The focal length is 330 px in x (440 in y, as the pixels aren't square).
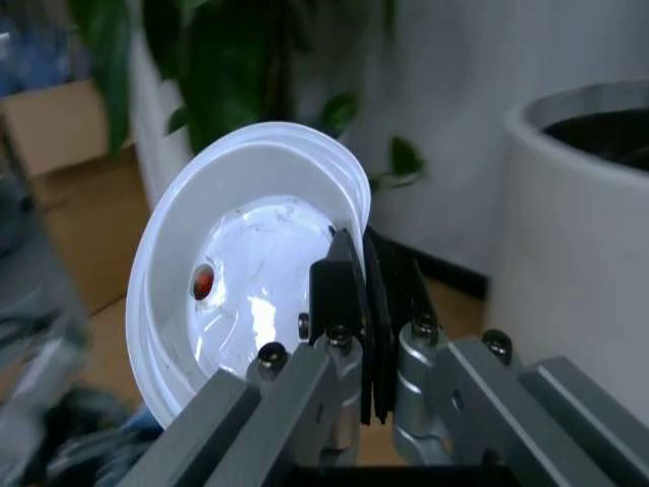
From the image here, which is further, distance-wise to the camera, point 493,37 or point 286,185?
point 493,37

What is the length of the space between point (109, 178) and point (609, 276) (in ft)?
4.01

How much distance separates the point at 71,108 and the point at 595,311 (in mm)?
1213

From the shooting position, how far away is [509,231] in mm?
410

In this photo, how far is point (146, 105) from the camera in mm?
959

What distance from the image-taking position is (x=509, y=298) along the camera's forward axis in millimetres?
416

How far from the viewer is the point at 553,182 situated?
319mm

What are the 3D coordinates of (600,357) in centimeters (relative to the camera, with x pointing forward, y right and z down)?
(30.3, 26.0, 7.9)

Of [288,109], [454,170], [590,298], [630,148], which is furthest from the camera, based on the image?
[454,170]

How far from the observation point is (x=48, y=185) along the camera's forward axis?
944 mm

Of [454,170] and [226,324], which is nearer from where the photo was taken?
[226,324]

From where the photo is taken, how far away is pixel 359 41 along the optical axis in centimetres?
99.4

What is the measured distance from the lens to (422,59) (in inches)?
34.53

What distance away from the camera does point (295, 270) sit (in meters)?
0.17

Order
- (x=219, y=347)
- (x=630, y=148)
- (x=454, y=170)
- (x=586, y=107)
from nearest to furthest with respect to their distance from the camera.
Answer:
(x=219, y=347)
(x=630, y=148)
(x=586, y=107)
(x=454, y=170)

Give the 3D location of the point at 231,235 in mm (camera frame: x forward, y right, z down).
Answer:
(180, -49, -4)

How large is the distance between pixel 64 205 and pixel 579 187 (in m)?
1.22

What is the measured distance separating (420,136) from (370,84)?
202 mm

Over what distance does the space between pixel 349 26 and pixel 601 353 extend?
0.92 metres

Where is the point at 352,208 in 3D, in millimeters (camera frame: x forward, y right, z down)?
(157, 15, -13)

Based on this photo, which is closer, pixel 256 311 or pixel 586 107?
pixel 256 311

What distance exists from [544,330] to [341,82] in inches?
34.94

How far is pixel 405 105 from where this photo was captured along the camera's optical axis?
955 millimetres
